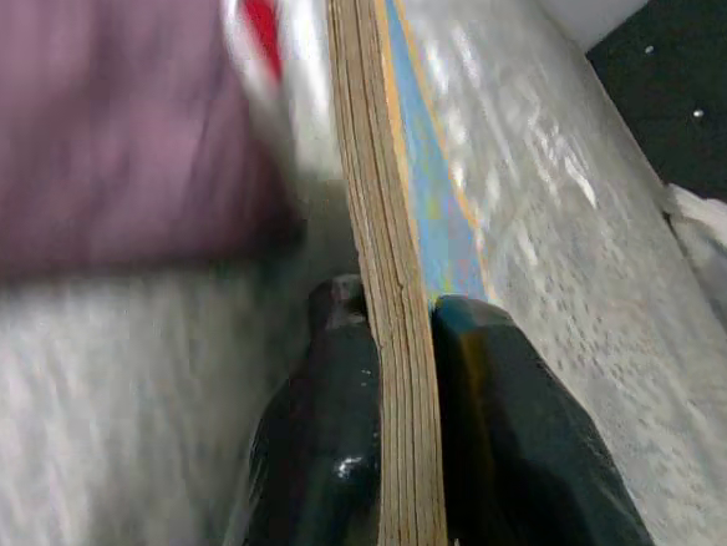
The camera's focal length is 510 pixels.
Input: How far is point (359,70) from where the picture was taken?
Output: Approximately 8.0 centimetres
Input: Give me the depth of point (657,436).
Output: Approximately 32.1 centimetres
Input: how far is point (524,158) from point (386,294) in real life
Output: Approximately 39.0 centimetres
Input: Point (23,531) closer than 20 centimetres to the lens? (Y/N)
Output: Y
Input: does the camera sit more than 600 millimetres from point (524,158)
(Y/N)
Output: N
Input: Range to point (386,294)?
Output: Approximately 7.4 centimetres
